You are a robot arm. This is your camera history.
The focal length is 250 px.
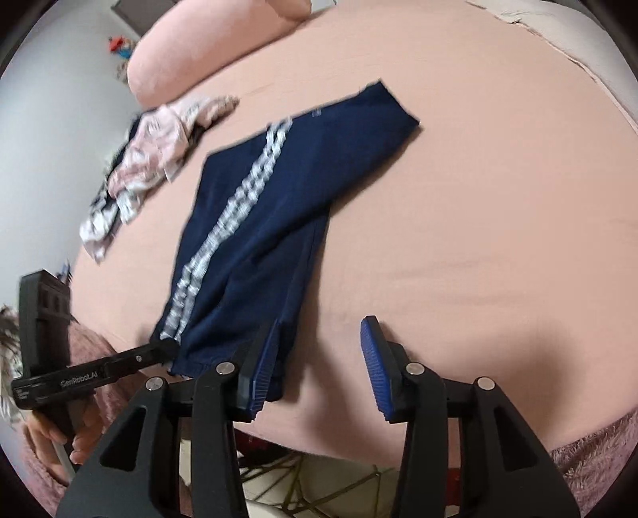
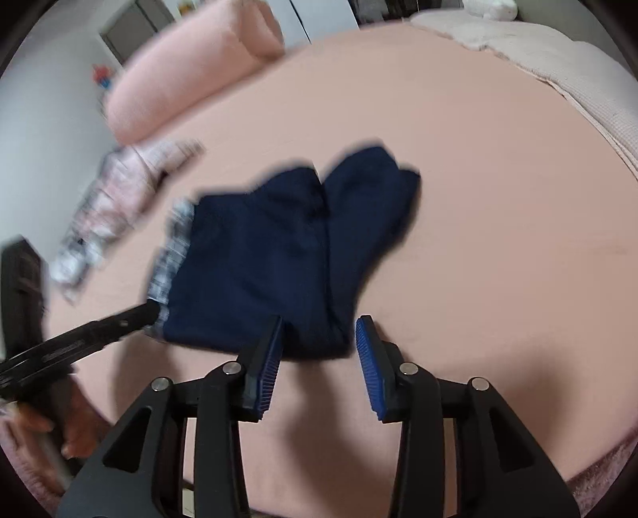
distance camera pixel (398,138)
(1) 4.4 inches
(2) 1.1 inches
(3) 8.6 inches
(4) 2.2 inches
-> 3
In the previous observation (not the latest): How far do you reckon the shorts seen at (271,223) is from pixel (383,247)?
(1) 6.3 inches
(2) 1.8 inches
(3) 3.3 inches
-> 3
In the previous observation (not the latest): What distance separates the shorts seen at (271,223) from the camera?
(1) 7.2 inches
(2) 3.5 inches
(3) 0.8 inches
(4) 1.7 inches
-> 1
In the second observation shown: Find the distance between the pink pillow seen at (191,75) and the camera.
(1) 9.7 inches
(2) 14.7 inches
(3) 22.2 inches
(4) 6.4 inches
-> 3
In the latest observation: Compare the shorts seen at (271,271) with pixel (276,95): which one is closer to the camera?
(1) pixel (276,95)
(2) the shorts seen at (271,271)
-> 2
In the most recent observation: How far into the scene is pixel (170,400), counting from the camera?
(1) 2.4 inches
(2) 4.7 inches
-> 1
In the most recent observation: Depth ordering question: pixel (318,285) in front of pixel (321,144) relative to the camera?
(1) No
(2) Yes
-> 2
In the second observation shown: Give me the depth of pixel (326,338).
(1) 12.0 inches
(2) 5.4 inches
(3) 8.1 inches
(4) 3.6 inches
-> 2
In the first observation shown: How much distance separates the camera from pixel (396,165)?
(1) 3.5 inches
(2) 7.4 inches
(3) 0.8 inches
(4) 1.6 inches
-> 2
